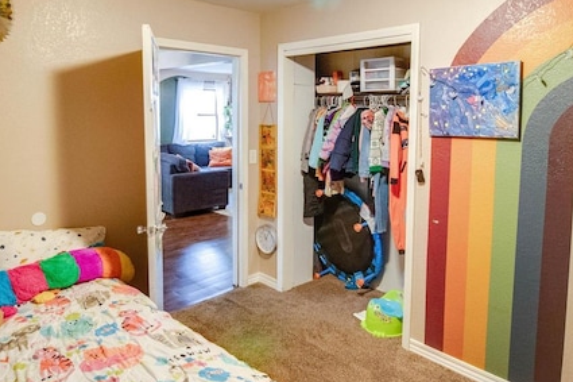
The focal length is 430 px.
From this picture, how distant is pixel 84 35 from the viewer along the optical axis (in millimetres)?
2571

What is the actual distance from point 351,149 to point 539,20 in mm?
1541

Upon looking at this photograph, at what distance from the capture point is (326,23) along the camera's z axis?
3.03 meters

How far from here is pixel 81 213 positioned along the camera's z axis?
273 centimetres

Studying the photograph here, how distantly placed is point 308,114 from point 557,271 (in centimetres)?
211

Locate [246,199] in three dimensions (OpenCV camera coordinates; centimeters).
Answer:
(-34, 6, 364)

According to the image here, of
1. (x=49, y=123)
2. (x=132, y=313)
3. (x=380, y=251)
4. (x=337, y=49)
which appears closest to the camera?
(x=132, y=313)

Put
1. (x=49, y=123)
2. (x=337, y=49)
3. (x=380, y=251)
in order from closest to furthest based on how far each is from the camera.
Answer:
(x=49, y=123)
(x=337, y=49)
(x=380, y=251)

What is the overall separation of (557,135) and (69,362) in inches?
92.7

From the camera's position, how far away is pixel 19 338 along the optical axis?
1.87 meters

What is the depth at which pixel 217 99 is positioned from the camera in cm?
816

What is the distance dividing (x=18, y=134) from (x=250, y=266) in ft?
6.78

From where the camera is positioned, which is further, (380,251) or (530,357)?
(380,251)

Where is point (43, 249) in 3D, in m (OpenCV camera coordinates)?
(-1.36, 0.32, 2.44)

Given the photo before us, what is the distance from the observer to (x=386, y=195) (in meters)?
3.37

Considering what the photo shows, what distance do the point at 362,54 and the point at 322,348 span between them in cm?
231

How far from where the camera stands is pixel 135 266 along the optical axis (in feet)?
9.89

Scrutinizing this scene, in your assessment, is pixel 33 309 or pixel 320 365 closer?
pixel 33 309

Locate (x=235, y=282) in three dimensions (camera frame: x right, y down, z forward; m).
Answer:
(-0.44, 0.78, 3.79)

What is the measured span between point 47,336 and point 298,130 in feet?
7.58

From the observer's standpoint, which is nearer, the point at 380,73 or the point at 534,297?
the point at 534,297

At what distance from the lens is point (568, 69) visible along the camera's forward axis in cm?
201

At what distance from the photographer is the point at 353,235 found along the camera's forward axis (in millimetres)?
3731
